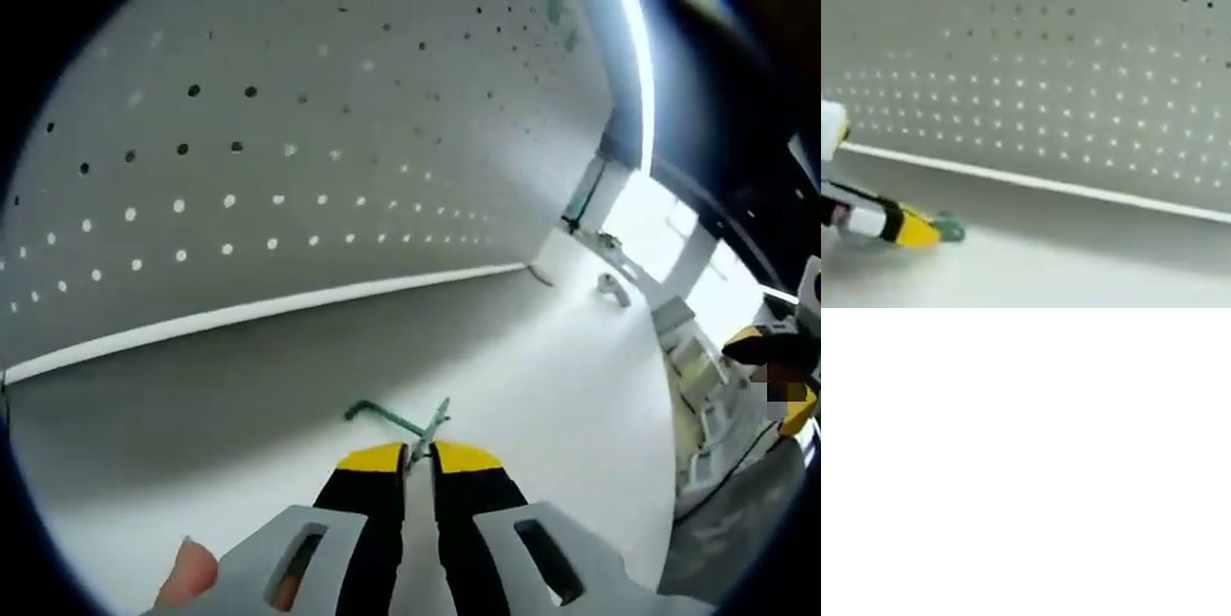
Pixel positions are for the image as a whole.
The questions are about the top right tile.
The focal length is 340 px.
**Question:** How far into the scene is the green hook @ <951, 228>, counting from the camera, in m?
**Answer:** 0.315 meters

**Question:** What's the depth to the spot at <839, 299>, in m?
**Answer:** 0.251 meters

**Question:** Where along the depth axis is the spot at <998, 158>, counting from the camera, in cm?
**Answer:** 40.3 centimeters

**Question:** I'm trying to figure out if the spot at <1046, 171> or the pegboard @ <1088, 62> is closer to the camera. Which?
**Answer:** The pegboard @ <1088, 62>

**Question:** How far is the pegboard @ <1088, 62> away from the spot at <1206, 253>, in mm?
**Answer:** 230 millimeters

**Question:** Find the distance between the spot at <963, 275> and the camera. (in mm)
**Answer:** 290 millimeters

